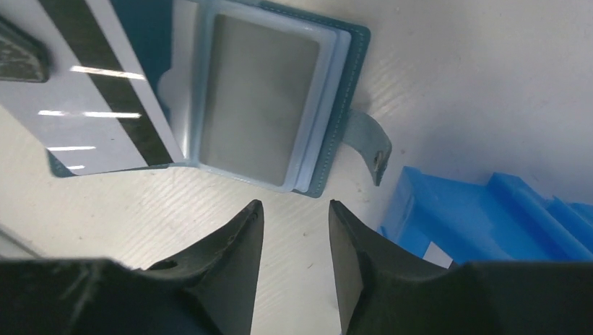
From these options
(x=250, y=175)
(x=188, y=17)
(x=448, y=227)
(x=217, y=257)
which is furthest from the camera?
(x=250, y=175)

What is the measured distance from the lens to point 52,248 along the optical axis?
0.254m

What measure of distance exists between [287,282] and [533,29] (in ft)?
0.741

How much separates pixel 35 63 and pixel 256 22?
9.2cm

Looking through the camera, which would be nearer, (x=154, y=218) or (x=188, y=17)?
(x=188, y=17)

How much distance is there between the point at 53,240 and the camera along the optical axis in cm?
25.0

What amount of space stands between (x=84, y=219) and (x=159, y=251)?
0.199 ft

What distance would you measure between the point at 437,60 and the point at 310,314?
219mm

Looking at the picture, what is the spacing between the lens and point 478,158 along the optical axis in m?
0.183

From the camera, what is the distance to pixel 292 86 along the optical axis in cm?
16.4

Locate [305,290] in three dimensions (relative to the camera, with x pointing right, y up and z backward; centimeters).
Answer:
(0.6, -10.0, -25.1)

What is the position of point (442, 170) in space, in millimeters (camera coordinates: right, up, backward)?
(89, -1, -188)

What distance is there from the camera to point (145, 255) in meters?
0.249

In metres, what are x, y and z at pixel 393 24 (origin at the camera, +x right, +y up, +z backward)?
(0.048, 0.072, -0.154)

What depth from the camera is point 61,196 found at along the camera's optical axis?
0.743 feet

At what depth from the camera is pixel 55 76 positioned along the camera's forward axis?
10.7 centimetres

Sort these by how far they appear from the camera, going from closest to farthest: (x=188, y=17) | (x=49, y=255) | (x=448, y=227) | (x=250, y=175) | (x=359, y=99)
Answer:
1. (x=448, y=227)
2. (x=188, y=17)
3. (x=359, y=99)
4. (x=250, y=175)
5. (x=49, y=255)

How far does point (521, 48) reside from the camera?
154mm

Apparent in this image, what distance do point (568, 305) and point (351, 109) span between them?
15.4 centimetres

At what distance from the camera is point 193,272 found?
0.211ft

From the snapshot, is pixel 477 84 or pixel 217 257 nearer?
pixel 217 257

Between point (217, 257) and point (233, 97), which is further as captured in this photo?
point (233, 97)
